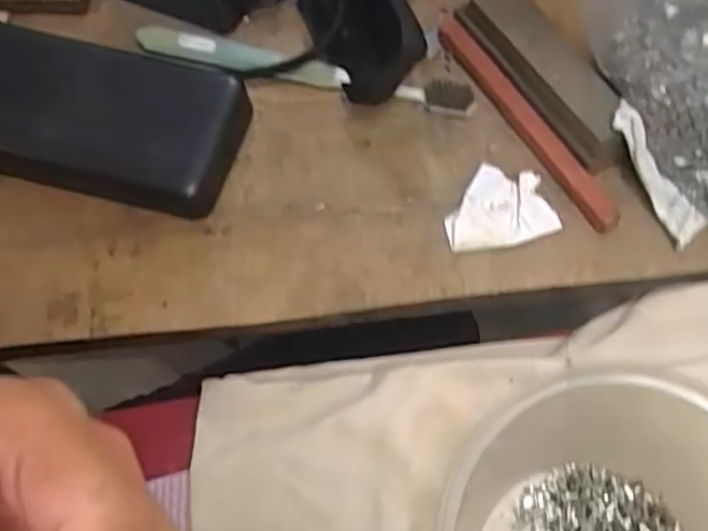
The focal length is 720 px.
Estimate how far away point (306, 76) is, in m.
0.37
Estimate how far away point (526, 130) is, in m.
0.36
